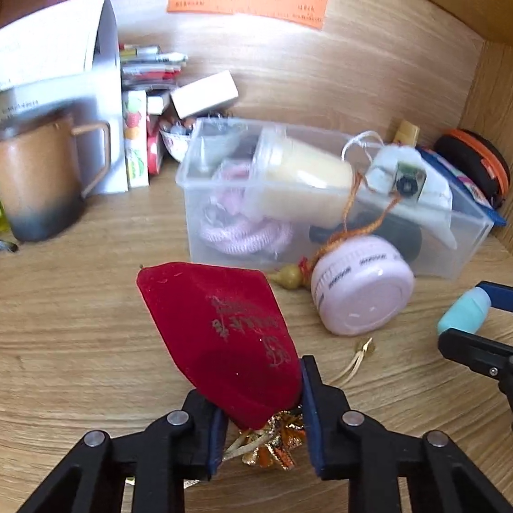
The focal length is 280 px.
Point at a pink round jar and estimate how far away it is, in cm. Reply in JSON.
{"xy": [361, 291], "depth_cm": 14.2}
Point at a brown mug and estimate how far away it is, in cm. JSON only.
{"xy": [37, 181], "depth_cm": 15.8}
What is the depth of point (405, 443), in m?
0.066
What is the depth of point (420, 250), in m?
0.210
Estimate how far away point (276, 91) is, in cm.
32.2
